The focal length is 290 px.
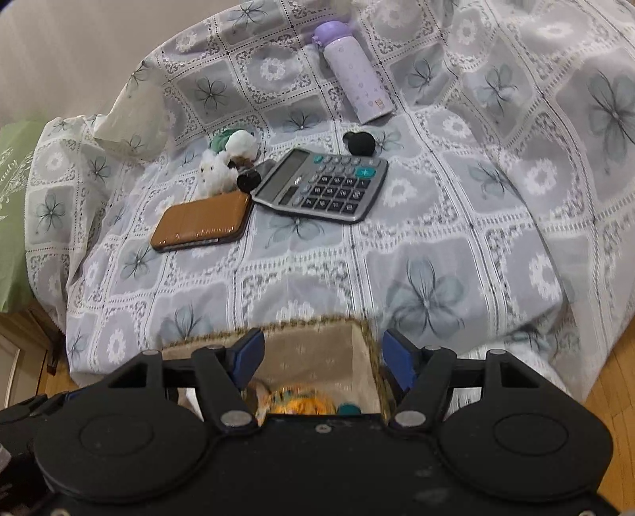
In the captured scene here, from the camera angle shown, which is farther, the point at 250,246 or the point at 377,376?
the point at 250,246

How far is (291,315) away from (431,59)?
1.480ft

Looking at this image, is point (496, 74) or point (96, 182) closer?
point (496, 74)

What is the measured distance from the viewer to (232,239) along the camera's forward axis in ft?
1.109

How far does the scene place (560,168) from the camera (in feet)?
0.701

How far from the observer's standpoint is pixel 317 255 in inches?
11.17

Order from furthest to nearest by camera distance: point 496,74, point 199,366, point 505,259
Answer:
point 496,74
point 505,259
point 199,366

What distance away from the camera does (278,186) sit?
361mm

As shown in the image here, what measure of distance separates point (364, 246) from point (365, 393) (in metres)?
0.132

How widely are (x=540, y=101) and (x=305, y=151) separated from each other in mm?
306

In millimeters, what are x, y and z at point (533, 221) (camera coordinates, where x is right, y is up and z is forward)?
(207, 39, 243)

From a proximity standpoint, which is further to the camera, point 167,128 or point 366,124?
point 167,128

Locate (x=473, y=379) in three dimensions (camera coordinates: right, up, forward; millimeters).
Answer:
(47, -38, 81)

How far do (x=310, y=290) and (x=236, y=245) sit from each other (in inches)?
4.79

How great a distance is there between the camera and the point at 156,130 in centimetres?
50.6

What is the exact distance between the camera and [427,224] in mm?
273

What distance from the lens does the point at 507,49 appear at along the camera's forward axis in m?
0.230

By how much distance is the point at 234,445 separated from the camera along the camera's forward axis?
0.157 feet

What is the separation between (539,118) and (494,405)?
29.4 centimetres

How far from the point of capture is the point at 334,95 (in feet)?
1.491

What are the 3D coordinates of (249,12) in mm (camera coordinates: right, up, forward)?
(-128, 413, 354)

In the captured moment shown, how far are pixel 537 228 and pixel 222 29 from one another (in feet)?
1.776

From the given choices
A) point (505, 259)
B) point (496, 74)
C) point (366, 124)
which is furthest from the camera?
point (366, 124)
